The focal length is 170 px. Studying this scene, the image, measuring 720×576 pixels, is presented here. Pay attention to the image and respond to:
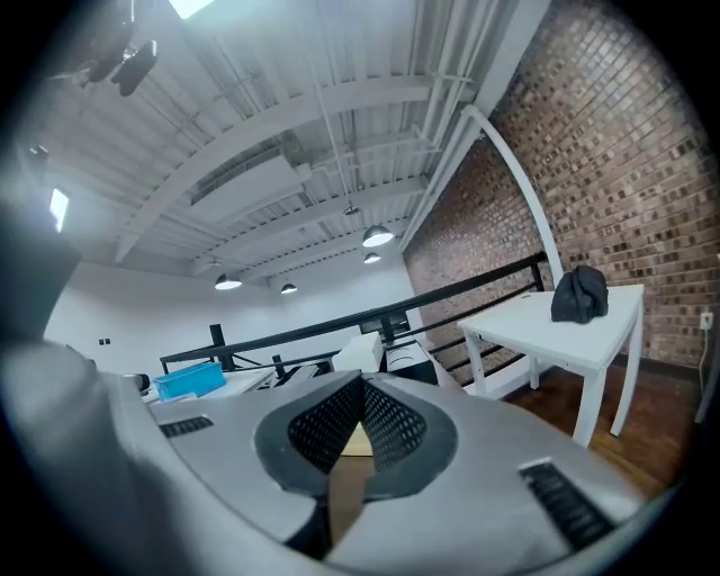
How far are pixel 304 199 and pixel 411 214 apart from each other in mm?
2871

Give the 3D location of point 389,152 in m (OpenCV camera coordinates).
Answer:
(0.404, -1.892, 2.026)

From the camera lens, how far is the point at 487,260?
1945 mm

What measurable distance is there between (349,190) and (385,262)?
301.3 cm

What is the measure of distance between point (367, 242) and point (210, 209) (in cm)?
234.2

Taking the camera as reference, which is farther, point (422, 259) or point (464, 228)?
point (422, 259)

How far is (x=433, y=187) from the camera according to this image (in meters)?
2.476

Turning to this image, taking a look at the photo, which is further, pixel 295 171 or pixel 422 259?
pixel 422 259

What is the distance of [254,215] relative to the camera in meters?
2.673

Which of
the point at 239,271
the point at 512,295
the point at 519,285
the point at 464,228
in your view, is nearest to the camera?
the point at 512,295

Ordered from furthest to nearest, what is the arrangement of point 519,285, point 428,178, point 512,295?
point 428,178 > point 519,285 > point 512,295

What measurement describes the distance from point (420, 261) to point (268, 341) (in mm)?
4218

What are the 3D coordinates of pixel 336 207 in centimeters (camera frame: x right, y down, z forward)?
(-44.7, -144.2, 294.1)

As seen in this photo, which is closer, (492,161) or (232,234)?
(492,161)

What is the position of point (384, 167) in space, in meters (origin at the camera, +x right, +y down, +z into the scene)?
(0.374, -1.941, 2.428)

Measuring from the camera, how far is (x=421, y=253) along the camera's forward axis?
4.279 metres

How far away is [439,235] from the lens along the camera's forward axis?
3065 millimetres

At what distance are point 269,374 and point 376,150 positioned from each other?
276.4 cm

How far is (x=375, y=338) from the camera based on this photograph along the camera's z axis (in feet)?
2.033

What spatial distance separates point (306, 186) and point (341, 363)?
9.074 feet

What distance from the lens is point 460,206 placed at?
83.59 inches

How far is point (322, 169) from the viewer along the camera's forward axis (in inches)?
72.75

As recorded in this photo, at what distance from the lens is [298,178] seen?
6.003 ft
